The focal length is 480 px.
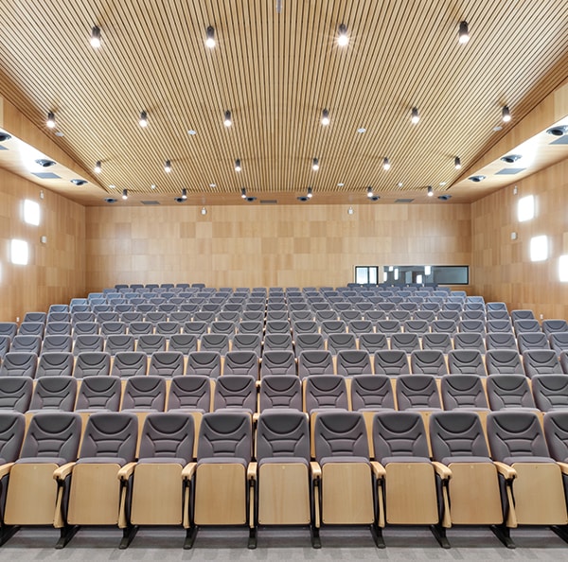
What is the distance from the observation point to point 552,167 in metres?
11.1

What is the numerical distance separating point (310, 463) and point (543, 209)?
10361mm

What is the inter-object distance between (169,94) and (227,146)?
2522mm

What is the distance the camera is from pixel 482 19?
664 centimetres

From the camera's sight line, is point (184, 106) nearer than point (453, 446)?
No

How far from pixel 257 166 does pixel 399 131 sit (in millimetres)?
3714

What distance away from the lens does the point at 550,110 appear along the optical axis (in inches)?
327

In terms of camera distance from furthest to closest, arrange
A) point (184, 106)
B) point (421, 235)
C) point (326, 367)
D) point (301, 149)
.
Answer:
point (421, 235)
point (301, 149)
point (184, 106)
point (326, 367)

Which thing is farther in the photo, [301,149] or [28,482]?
[301,149]

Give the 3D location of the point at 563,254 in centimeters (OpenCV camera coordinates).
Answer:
(620, -60, 1073)

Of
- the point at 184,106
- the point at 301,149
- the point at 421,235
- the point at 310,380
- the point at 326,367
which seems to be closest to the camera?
the point at 310,380

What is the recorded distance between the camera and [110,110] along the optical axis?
29.8 ft

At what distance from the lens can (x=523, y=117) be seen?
9.27 m

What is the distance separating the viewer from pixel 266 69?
7898mm

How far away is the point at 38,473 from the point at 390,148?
9715 mm

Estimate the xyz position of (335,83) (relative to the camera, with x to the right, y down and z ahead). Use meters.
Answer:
(0.89, -3.39, 8.31)

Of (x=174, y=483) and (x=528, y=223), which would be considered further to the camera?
(x=528, y=223)

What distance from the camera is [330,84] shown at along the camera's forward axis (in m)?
8.34

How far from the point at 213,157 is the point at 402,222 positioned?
727 cm

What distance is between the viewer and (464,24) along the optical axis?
257 inches

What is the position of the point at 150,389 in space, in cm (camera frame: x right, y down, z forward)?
(-135, 109, 489)

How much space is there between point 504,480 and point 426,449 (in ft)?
1.90

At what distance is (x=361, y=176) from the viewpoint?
1297 centimetres
